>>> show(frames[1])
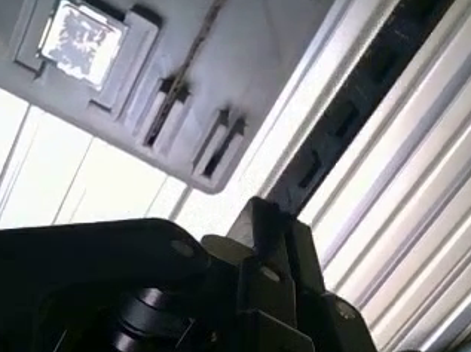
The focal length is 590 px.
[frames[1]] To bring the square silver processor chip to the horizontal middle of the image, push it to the right.
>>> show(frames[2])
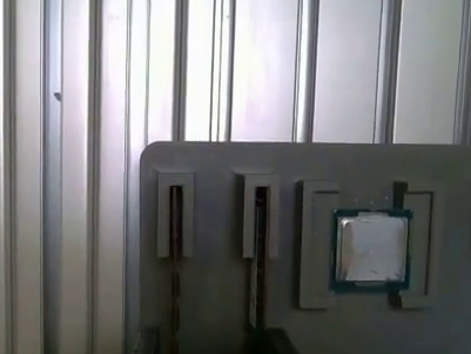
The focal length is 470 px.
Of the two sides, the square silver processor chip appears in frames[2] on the right.
